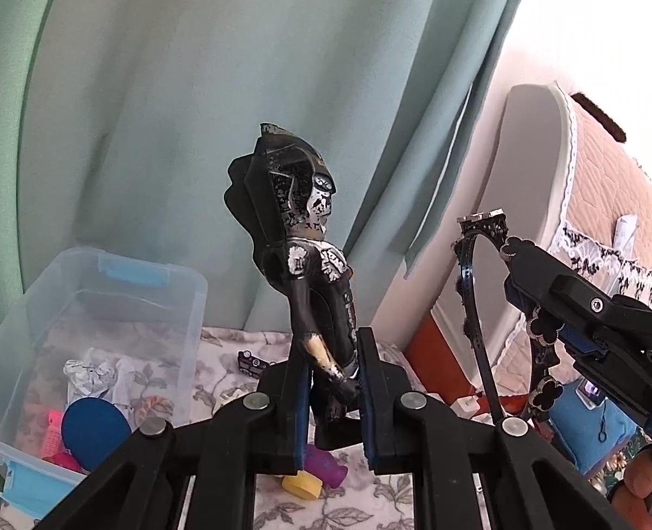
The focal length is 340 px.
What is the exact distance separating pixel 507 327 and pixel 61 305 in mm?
605

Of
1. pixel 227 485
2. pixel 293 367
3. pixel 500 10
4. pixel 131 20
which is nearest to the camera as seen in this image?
pixel 227 485

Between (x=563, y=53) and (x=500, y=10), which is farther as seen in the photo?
(x=563, y=53)

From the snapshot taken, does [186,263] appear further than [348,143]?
Yes

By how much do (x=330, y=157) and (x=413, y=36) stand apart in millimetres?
185

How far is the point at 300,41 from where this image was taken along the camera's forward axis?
0.33 meters

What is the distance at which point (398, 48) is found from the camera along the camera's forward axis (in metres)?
0.32

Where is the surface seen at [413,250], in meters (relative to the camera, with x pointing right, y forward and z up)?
(0.134, 0.501, 0.022)

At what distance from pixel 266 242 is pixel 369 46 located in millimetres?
338

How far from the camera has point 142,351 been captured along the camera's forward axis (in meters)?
0.44

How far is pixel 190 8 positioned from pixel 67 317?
0.40 m

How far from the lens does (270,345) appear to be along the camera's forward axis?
0.55 metres

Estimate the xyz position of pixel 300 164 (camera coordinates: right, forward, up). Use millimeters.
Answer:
(-8, 102, 31)

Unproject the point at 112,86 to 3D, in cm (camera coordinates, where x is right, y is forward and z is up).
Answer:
(-24.7, 28.5, 20.0)

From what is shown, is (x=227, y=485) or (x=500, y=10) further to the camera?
(x=500, y=10)

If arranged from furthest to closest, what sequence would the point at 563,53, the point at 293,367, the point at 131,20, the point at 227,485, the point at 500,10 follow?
the point at 563,53 > the point at 500,10 > the point at 131,20 > the point at 293,367 > the point at 227,485

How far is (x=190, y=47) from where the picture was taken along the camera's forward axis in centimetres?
27.0

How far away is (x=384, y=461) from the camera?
66 mm

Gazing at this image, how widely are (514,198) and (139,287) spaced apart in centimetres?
53.6

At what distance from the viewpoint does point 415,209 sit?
484mm

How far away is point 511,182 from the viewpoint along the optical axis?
0.44 m

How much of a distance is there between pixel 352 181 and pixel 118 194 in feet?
0.98

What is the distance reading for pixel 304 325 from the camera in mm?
90
